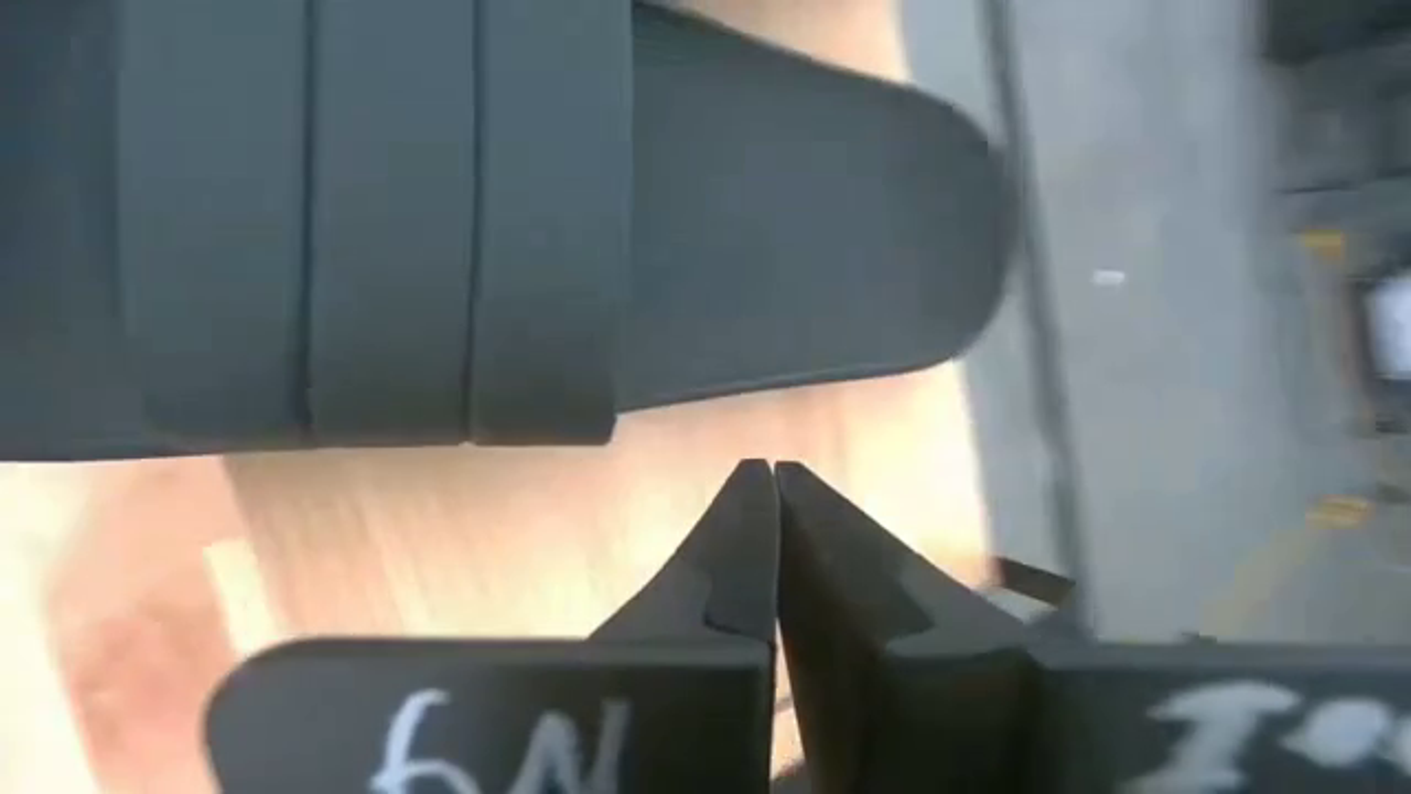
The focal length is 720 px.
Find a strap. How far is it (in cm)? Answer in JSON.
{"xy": [556, 43], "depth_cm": 10.7}
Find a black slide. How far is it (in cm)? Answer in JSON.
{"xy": [419, 221], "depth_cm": 10.2}
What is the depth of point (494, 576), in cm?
30.9
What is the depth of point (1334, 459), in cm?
224.4
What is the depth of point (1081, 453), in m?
1.706
